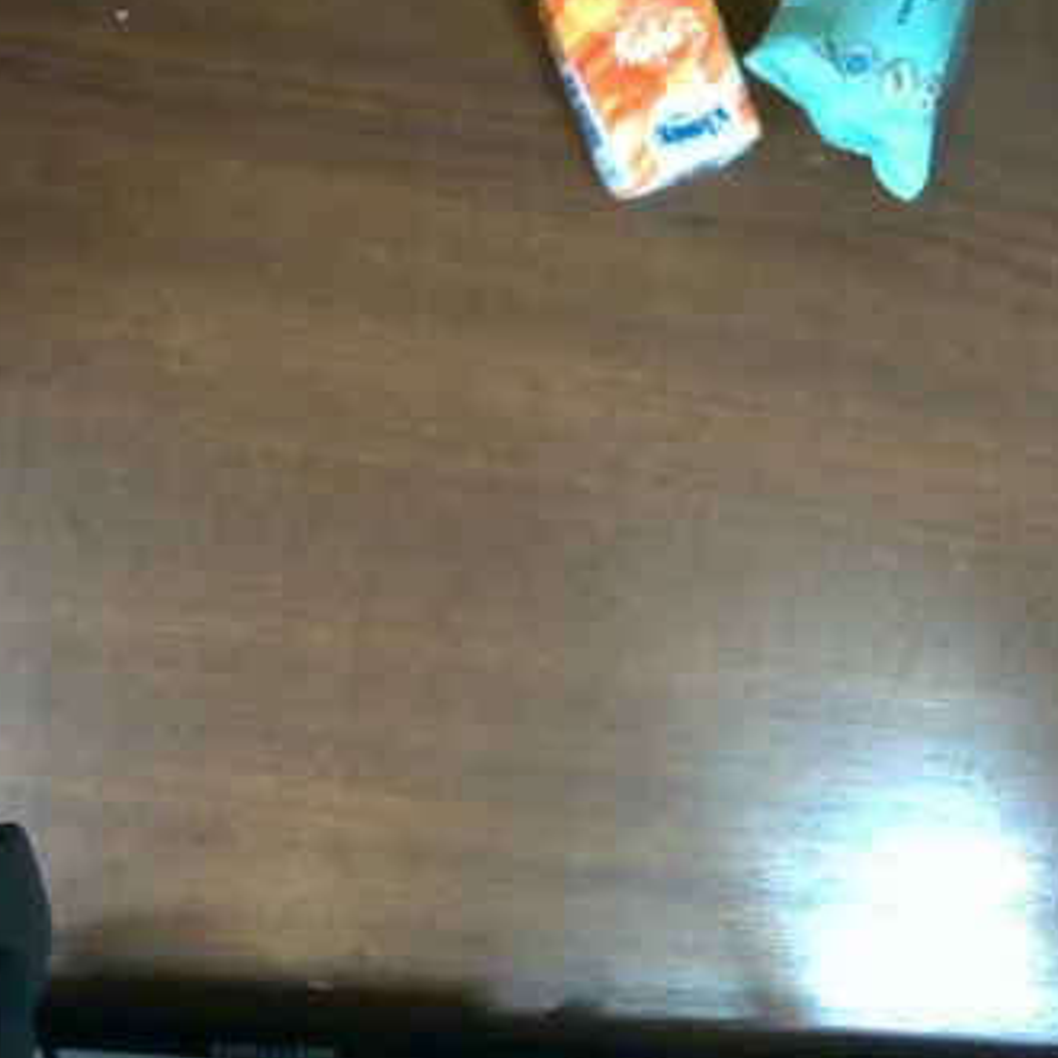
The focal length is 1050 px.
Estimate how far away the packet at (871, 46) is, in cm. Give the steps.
Actual span: about 6.2 cm
Endpoints: (774, 21), (954, 67)
Apparent span = sqrt((954 - 774)^2 + (67 - 21)^2) = 186 px
Distance = focal length * actual span / apparent span = 1050 * 6.2 / 186 = 35.0 cm
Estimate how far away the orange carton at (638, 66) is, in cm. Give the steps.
Actual span: about 5.5 cm
Endpoints: (568, 92), (724, 35)
Apparent span = sqrt((724 - 568)^2 + (92 - 35)^2) = 166 px
Distance = focal length * actual span / apparent span = 1050 * 5.5 / 166 = 34.8 cm
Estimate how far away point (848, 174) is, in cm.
38.7
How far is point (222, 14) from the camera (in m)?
0.35
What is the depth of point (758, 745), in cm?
41.0
